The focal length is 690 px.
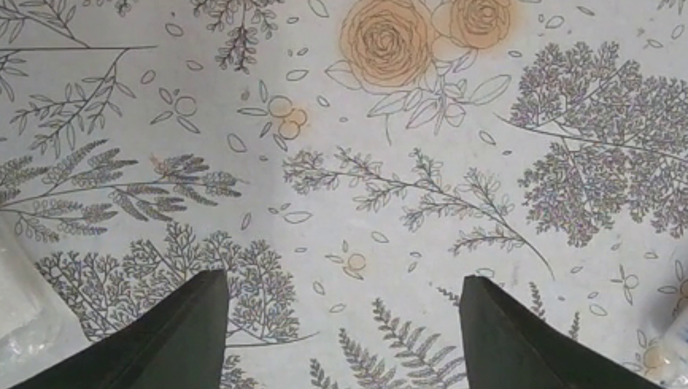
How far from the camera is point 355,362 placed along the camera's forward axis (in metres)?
0.30

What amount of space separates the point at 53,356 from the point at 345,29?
17.4 cm

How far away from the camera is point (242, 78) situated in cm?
27.0

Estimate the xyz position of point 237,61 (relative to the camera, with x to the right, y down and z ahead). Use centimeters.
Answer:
(-4.2, -5.2, 26.9)

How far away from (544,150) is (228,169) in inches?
5.35

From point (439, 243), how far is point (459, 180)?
0.03 metres

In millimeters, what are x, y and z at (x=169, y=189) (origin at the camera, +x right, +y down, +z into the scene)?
(-69, -2, 271)

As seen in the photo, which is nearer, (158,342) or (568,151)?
(158,342)

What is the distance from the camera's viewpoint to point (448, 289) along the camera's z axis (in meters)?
0.30

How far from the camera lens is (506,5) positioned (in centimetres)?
28.5

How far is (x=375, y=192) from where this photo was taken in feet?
0.94

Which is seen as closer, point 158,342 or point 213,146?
point 158,342

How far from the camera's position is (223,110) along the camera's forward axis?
27.1 centimetres

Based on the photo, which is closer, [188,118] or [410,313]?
[188,118]

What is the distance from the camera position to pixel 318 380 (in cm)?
29.4

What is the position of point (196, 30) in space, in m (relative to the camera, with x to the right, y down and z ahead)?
(-0.057, -0.063, 0.264)

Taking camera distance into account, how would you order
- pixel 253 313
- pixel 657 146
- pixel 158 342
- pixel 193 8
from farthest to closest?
pixel 657 146 > pixel 253 313 > pixel 193 8 > pixel 158 342

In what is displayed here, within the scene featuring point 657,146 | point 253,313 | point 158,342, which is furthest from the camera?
point 657,146

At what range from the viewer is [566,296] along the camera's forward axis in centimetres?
31.0

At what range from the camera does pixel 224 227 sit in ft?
0.91

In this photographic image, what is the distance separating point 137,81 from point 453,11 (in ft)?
0.42

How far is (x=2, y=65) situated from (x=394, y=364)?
198 mm

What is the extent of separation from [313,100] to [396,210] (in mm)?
58
